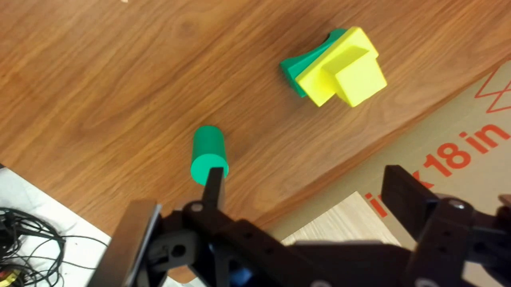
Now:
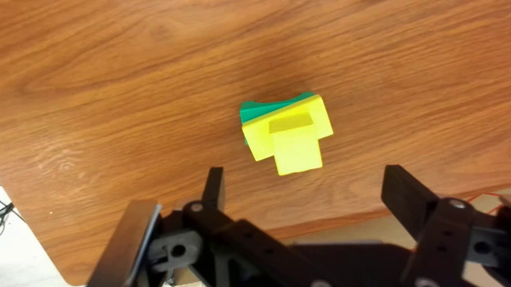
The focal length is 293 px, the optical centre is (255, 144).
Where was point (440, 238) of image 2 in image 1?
on the gripper
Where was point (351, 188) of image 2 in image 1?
[396, 101]
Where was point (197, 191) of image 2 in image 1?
[265, 158]
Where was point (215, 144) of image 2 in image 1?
[268, 111]
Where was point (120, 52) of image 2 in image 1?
[156, 61]
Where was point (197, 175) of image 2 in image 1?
[261, 144]
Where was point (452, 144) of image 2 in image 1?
[472, 26]
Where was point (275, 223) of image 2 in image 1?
[339, 158]
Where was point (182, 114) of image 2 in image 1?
[230, 96]
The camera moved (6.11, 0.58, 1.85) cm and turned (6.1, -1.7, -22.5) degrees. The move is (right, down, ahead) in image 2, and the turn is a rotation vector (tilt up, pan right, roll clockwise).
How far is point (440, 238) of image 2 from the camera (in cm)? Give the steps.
In image 1: it moves with the camera, so can't triangulate
Depth ≈ 9.0 cm
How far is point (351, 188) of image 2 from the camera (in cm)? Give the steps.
In image 1: (396, 101)
Lens distortion: small
With the camera's turn undone = (396, 101) rotated by (-6.1, 1.7, 22.5) degrees = (406, 191)
Parallax in x = 406 − 351 = 55 px
Pixels from centre = 406 − 255 = 151 px
Depth = (focal length × move right − pixels from centre × move ahead) / parallax = (293 × 6.11 − 151 × 1.85) / 55 = (1790.23 − 279.35) / 55 = 1510.88 / 55 = 27.5 cm
